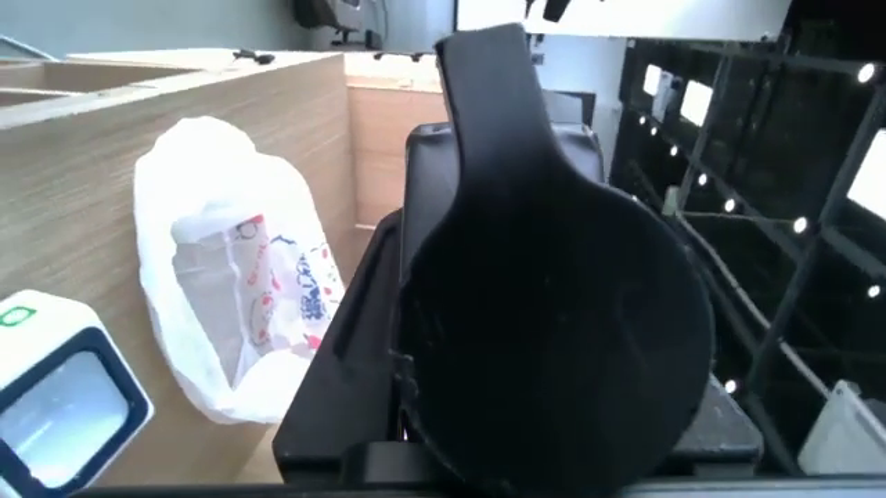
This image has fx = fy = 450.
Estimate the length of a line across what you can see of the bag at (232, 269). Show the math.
Real span ≈ 15.1 cm
Edges: (147, 300), (324, 237)
Span in pixels = √((324 - 147)² + (300 - 237)²) = 188 px
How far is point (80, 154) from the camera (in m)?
0.332
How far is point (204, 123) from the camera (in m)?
0.403
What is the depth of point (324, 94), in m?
0.716
